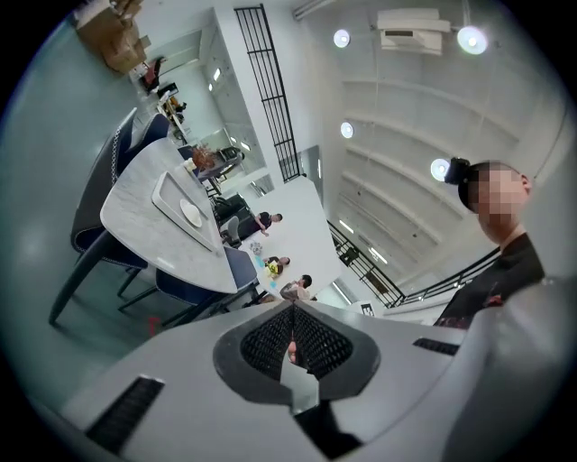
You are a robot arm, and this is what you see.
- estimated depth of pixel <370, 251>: 21 feet
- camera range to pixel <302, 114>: 12 feet
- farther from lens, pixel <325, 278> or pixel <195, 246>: pixel <325, 278>
